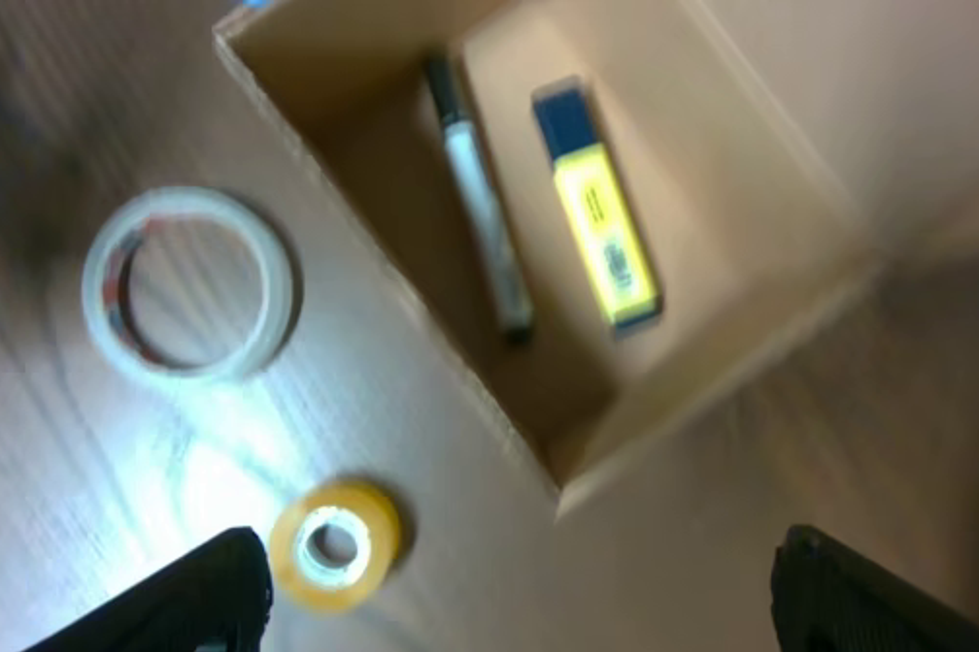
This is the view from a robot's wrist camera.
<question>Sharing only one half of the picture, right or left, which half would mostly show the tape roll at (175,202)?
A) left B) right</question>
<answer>A)</answer>
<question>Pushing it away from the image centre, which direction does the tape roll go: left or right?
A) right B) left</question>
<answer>B)</answer>
